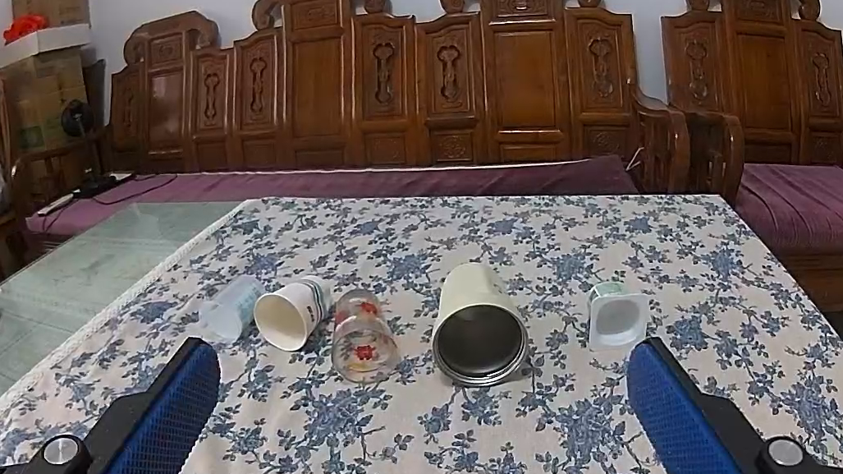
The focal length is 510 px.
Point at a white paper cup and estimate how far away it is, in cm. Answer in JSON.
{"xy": [286, 315], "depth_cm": 53.8}
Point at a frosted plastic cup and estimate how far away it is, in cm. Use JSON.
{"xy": [222, 315], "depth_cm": 56.4}
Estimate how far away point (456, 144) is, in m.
1.59
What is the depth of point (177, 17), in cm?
178.5
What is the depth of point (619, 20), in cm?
143.1
